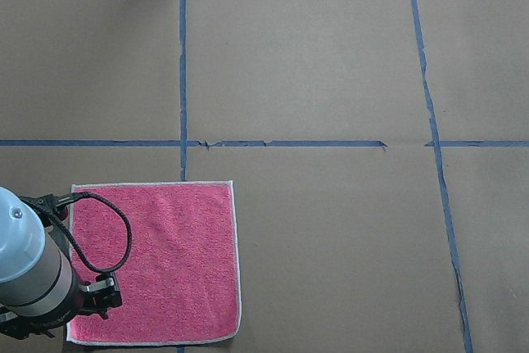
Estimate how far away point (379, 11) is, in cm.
99.0
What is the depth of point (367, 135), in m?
0.904
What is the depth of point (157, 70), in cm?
94.4
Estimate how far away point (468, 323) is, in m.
0.795
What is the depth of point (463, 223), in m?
0.854
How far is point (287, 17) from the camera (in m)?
0.986
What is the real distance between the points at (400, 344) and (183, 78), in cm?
52.6
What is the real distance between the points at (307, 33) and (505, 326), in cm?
55.2
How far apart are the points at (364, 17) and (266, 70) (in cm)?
20.4
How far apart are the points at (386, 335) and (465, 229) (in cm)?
20.6
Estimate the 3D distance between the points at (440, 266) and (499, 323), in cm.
10.9
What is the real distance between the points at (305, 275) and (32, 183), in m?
0.430
